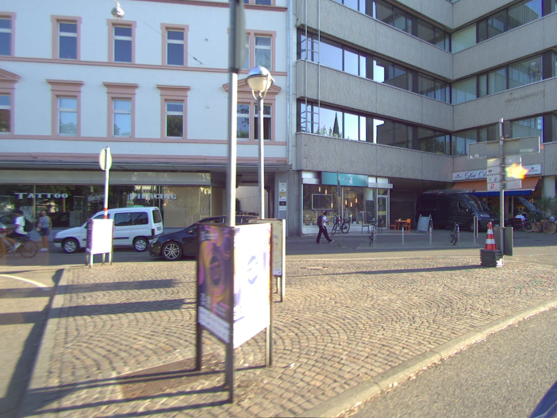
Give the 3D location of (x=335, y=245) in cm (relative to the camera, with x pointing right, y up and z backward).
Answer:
(257, -159, -1545)

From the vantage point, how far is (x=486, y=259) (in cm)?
907

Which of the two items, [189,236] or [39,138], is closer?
[189,236]

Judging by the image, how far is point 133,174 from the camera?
18353 mm

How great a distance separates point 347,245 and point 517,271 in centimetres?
815

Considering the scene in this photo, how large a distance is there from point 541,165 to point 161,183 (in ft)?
76.1

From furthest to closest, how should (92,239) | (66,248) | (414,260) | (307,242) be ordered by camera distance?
(307,242)
(66,248)
(414,260)
(92,239)

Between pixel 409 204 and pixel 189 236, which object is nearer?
pixel 189 236

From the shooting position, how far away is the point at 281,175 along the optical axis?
1921 cm

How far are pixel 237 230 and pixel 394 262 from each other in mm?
8047

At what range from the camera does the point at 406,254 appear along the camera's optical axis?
1213 cm

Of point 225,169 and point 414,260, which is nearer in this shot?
point 414,260

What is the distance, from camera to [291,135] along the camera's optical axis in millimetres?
19258

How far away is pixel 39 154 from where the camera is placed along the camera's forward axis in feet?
59.4

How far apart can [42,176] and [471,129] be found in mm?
28422

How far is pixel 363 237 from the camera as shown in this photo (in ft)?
60.1

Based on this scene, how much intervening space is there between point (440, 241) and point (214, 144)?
12.7m

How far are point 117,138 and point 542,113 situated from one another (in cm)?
2621

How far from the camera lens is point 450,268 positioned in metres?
8.58

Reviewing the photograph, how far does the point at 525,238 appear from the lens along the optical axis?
57.6 feet

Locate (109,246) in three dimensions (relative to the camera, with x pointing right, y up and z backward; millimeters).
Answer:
(-4708, -1013, -9910)

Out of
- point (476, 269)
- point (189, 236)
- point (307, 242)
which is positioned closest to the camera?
point (476, 269)

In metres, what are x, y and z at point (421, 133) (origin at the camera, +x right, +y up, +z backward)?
(12.42, 6.28, -29.39)
